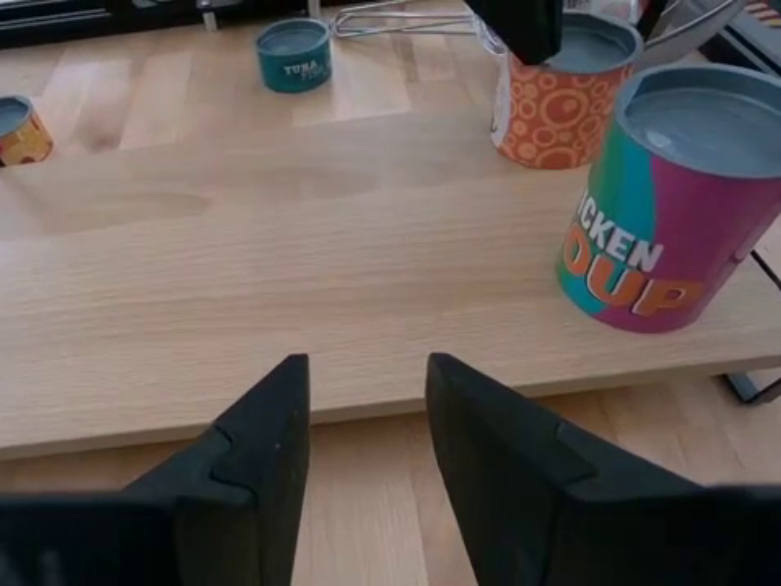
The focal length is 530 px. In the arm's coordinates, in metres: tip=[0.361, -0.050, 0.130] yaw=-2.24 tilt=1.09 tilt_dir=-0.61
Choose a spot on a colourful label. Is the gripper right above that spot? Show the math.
Colourful label: pixel (679, 194)
Going straight down, the gripper lands at: (388, 570)
Error right in the picture ≈ 0.103 m
Error up in the picture ≈ 0.081 m
Picture right, in the arm's axes = (cos(yaw), sin(yaw)) = (cos(-2.24), sin(-2.24)) = (-0.620, -0.784)
Picture up, in the arm's axes = (-sin(yaw), cos(yaw)) = (0.784, -0.620)
Move = error right × picture right + error up × picture up = 0.103 × (-0.620, -0.784) + 0.081 × (0.784, -0.620) = (0.000, -0.131) m
New position = tip + move = (0.361, -0.050) + (0.000, -0.131) = (0.361, -0.181) m
Length of the move = √(0.000² + (-0.131)²) = 0.131 m
Lined up (within 0.02 m)? 0.131 ≥ 0.02, so no
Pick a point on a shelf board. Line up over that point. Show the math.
Shelf board: pixel (293, 259)
Going straight down, the gripper lands at: (388, 570)
Error right in the picture ≈ -0.038 m
Error up in the picture ≈ 0.133 m
Picture right, in the arm's axes = (cos(yaw), sin(yaw)) = (cos(-2.24), sin(-2.24)) = (-0.620, -0.784)
Picture up, in the arm's axes = (-sin(yaw), cos(yaw)) = (0.784, -0.620)
Move = error right × picture right + error up × picture up = -0.038 × (-0.620, -0.784) + 0.133 × (0.784, -0.620) = (0.128, -0.053) m
New position = tip + move = (0.361, -0.050) + (0.128, -0.053) = (0.489, -0.103) m
Length of the move = √(0.128² + (-0.053)²) = 0.139 m
Already lined up (within 0.02 m)? 0.139 ≥ 0.02, so no
